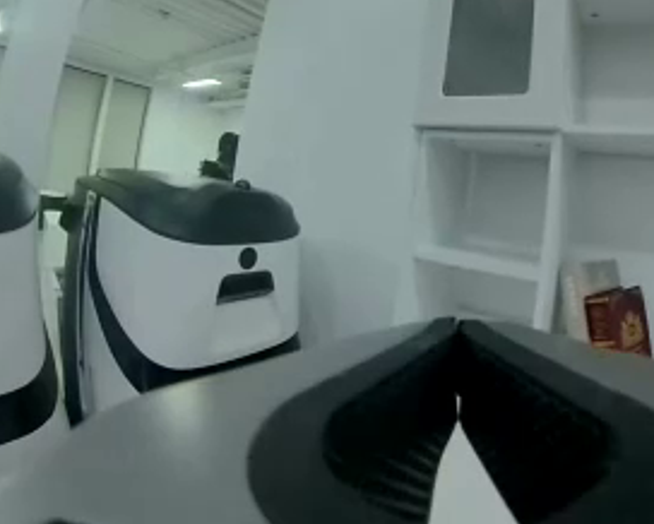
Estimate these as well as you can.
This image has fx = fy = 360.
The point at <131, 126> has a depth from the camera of 6.166 meters.
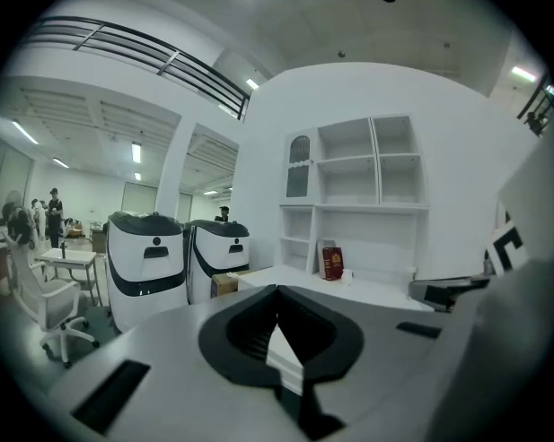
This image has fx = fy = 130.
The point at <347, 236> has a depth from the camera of 1.010 meters.
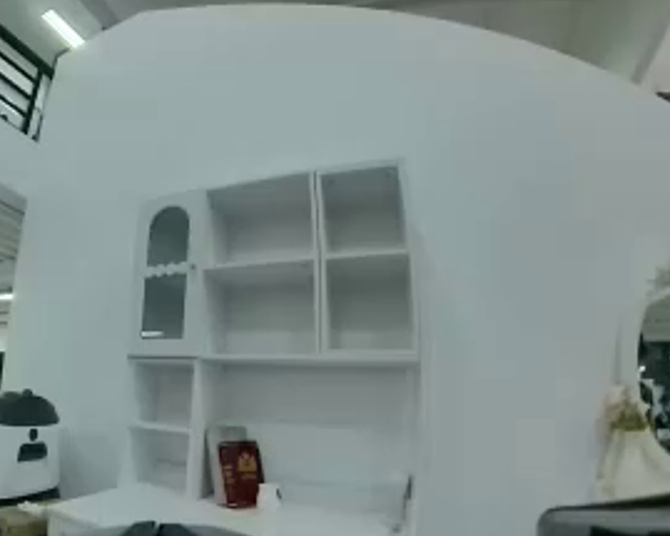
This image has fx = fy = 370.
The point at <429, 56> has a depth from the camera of 1.843 meters.
